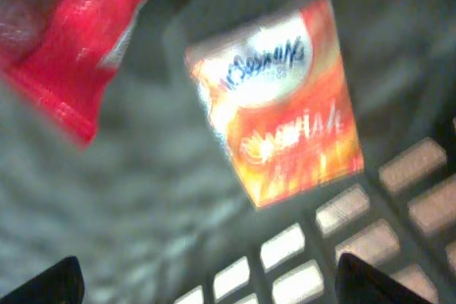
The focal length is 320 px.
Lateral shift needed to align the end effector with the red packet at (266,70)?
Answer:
1.9 centimetres right
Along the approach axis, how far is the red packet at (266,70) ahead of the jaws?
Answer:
3.9 centimetres
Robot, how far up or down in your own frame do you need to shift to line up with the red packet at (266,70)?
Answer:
5.2 centimetres up
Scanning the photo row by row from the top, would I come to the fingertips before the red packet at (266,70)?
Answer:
no
